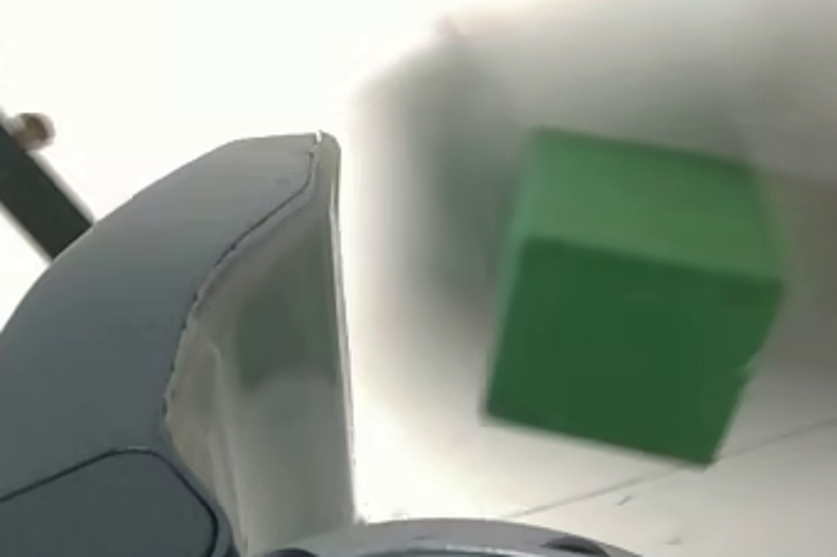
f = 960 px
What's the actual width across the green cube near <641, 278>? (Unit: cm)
4.0 cm
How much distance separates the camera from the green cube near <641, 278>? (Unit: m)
0.145 m
